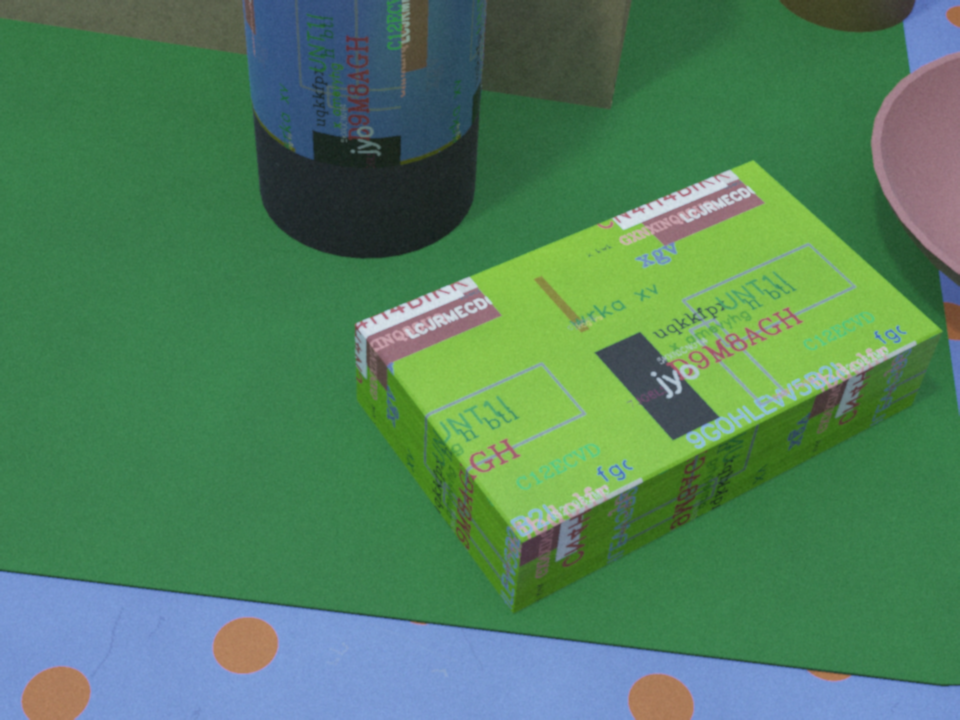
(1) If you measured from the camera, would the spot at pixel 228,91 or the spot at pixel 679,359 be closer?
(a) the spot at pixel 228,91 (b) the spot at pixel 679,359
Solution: (b) the spot at pixel 679,359
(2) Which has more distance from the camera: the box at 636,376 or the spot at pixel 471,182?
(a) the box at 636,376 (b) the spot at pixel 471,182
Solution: (b) the spot at pixel 471,182
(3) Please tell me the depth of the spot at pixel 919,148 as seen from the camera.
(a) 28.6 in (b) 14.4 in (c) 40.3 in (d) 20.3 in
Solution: (d) 20.3 in
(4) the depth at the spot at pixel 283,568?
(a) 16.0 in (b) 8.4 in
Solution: (a) 16.0 in
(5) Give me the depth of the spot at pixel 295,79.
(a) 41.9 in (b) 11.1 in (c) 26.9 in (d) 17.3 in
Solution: (d) 17.3 in
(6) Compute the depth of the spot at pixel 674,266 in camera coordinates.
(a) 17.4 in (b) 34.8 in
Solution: (a) 17.4 in
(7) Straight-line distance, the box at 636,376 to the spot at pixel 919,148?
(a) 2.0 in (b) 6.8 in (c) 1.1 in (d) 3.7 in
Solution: (b) 6.8 in
